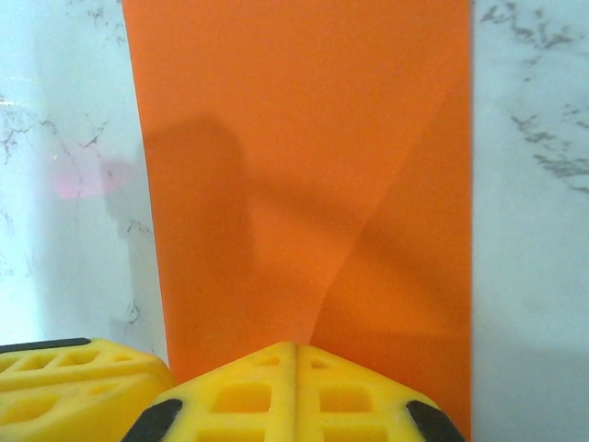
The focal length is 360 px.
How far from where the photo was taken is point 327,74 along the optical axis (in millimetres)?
77

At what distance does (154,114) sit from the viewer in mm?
116

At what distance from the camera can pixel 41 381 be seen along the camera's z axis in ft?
0.317

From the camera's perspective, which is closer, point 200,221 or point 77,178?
point 200,221

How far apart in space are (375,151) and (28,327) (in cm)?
26.7

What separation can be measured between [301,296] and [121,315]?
0.101 m

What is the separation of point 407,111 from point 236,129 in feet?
0.150

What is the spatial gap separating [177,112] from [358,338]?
0.082 meters

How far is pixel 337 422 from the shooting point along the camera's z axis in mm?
58

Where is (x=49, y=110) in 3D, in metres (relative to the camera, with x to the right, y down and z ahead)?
(-0.112, -0.052, 0.164)

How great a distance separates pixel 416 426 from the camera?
57mm

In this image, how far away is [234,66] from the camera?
0.302ft

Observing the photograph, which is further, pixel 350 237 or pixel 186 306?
pixel 186 306

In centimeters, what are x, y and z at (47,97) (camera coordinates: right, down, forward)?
(-11.2, -5.7, 16.2)

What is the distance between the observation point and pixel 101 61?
0.427ft

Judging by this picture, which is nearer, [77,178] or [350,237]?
[350,237]

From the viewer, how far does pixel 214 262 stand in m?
0.109

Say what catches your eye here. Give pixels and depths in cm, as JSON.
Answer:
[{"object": "paper", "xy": [305, 138], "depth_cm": 8.3}]
